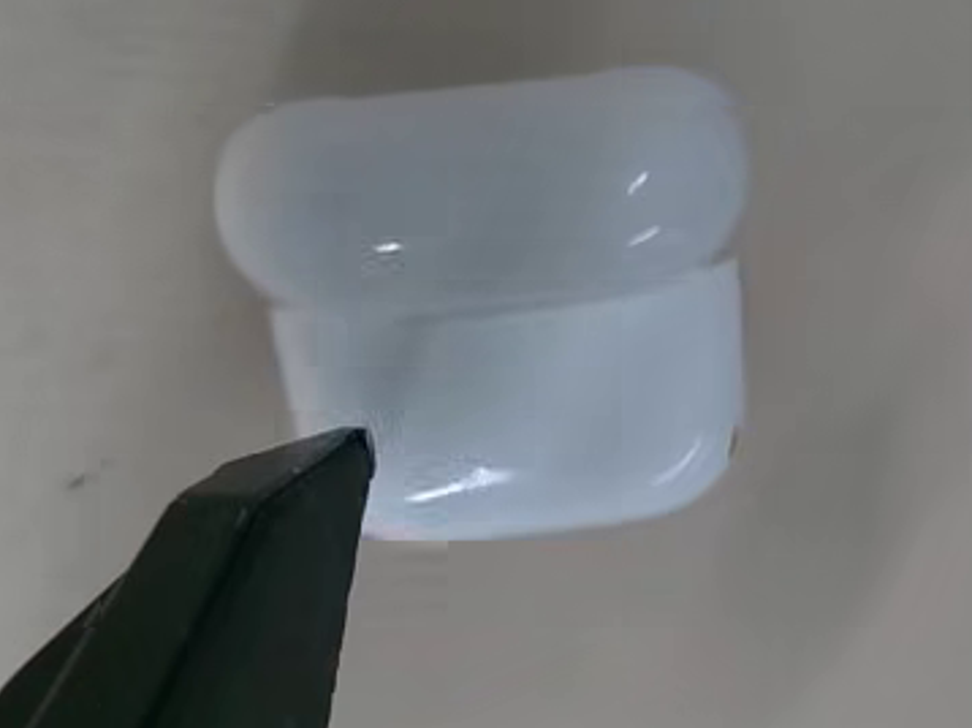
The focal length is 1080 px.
**Question:** camera to the closed white case distance pls
A: 4.6 cm
B: 10.0 cm
**Answer:** B: 10.0 cm

**Question:** For my lab report, what is the width of the closed white case?
A: 9.7 cm
B: 4.6 cm
C: 20.7 cm
D: 2.1 cm
**Answer:** B: 4.6 cm

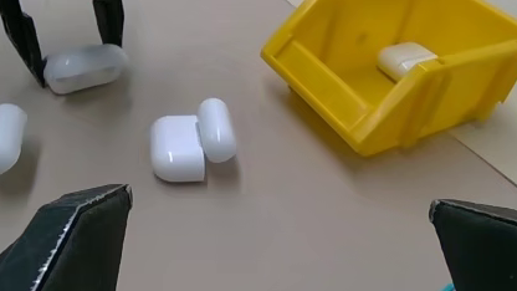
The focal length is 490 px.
**Question:** camera to the case distance pls
A: 32.1 cm
B: 3.5 cm
C: 7.3 cm
D: 15.3 cm
**Answer:** A: 32.1 cm

**Question:** For my lab report, what is the width of the case?
A: 2.7 cm
B: 5.8 cm
**Answer:** A: 2.7 cm

